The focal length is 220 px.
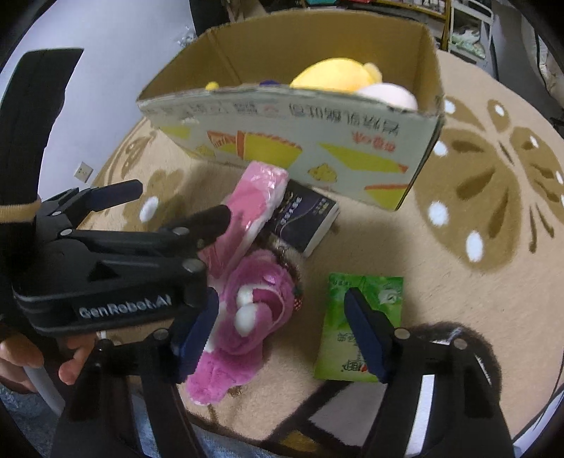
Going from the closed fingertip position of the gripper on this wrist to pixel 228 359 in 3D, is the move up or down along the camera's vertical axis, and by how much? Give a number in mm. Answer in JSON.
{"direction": "down", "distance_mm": 44}

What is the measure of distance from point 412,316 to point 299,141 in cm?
15.3

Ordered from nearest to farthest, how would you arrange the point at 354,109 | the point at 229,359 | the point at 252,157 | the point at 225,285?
the point at 354,109, the point at 229,359, the point at 225,285, the point at 252,157

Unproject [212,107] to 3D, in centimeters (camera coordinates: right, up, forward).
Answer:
(-4.6, 8.5, 12.4)

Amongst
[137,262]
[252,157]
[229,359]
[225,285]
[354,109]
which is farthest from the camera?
[252,157]

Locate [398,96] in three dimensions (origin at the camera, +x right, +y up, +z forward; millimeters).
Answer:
(73, 86, 102)

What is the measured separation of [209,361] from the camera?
0.393 feet

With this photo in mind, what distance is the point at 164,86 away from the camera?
16.9cm

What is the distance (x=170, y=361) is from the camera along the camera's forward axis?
2.29 inches

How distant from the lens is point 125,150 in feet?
1.097

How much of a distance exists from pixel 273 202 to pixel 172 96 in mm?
111

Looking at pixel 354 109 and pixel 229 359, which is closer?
pixel 354 109

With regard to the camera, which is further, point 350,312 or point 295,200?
point 295,200

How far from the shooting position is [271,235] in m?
0.188

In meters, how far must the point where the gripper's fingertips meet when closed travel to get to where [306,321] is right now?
0.047

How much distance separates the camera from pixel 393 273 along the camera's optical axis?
6.02 inches

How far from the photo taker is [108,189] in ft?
0.417

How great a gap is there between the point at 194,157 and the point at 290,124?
0.554 ft

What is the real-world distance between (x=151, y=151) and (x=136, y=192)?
17.2cm

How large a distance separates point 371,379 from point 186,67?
0.341 m

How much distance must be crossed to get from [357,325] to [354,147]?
95 millimetres

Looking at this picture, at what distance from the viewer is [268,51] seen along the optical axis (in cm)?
19.3

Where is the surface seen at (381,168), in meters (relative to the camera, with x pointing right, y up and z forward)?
(0.062, 0.041, 0.121)

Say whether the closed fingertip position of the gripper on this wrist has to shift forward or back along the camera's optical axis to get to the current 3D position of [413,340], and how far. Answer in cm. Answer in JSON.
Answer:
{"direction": "back", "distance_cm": 6.9}

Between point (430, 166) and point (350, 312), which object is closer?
point (350, 312)

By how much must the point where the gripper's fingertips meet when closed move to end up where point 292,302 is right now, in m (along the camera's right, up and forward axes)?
(0.007, -0.011, 0.017)

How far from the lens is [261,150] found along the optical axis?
6.50 inches
